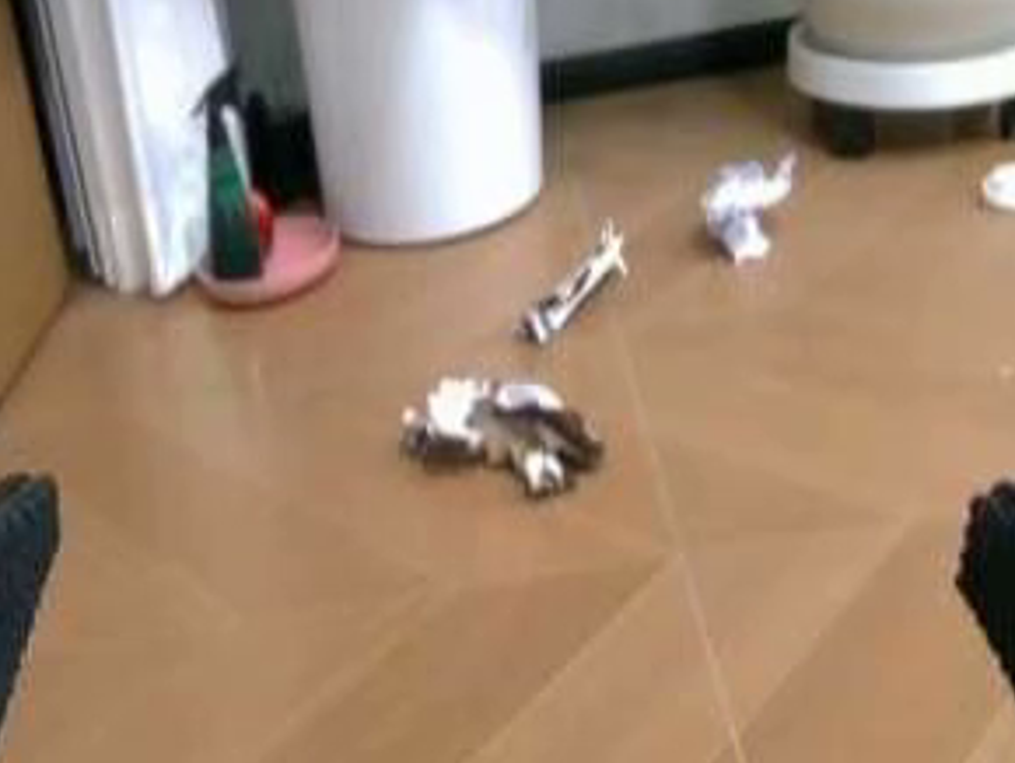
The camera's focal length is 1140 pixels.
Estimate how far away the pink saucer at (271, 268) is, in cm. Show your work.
Actual size ≈ 20.0 cm
Endpoints: (219, 303), (330, 229)
Size in the image = sqrt((330 - 219)^2 + (303 - 229)^2) = 133 px
Depth = focal length * actual size / size in the image = 1140 * 20.0 / 133 = 171.4 cm
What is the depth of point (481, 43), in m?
1.569
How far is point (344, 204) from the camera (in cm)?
169.4
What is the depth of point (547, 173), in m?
1.807
